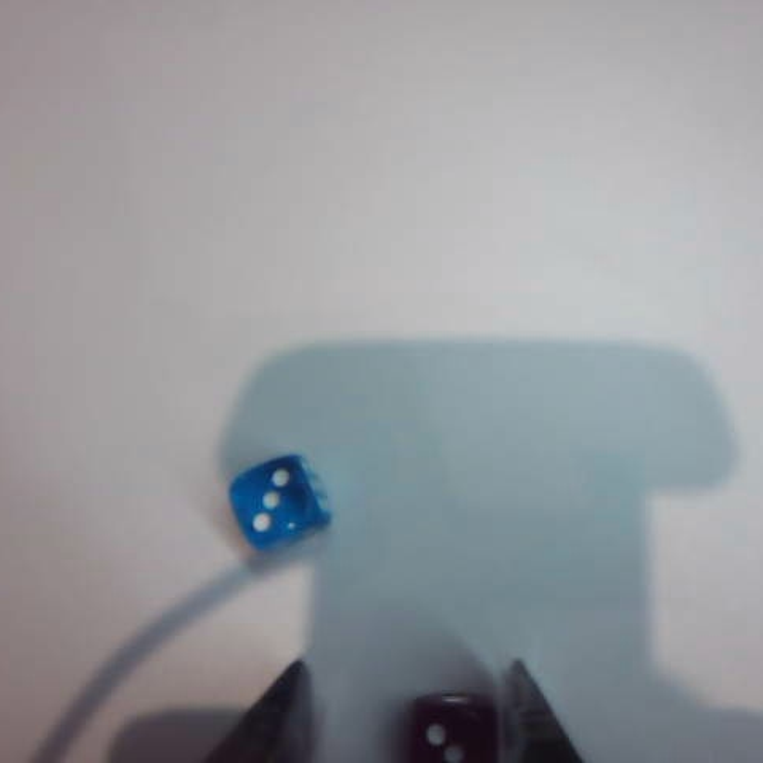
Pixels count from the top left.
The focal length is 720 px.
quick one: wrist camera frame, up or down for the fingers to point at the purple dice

down

